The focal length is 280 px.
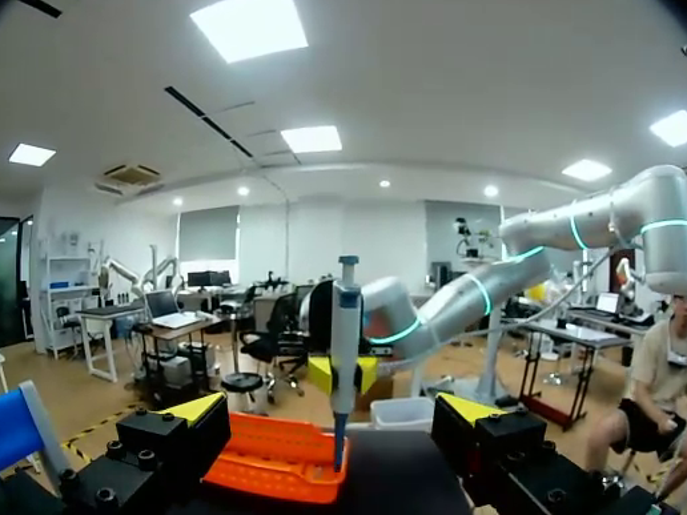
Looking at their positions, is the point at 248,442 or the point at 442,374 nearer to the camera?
the point at 248,442

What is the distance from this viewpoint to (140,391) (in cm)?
194.4

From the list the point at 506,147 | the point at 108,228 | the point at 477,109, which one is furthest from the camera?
the point at 108,228

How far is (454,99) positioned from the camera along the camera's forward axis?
2036mm

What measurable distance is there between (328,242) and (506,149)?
3473mm

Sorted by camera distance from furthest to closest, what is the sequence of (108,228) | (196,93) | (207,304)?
(207,304) > (108,228) > (196,93)

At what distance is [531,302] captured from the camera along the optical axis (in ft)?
12.877

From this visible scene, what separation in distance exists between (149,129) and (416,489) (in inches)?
129.10

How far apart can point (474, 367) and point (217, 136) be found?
4.000m

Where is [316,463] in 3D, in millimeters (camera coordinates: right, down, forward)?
(-50, 406, 449)

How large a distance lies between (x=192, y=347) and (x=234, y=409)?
79.2cm

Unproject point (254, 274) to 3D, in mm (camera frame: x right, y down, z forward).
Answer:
(-1730, 319, 5349)

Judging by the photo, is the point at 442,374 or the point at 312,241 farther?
the point at 312,241

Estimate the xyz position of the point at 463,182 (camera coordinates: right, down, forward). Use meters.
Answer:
(1.872, -1.204, 4.038)

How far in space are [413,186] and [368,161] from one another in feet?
3.909

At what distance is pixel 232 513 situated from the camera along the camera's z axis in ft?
0.922

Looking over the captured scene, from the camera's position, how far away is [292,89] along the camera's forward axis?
6.634 ft

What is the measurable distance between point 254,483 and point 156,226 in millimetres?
6301

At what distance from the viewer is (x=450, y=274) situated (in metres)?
4.936

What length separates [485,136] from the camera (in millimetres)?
2615

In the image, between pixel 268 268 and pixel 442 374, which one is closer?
pixel 442 374

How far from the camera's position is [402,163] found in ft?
11.833

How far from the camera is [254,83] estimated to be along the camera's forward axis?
1.856m
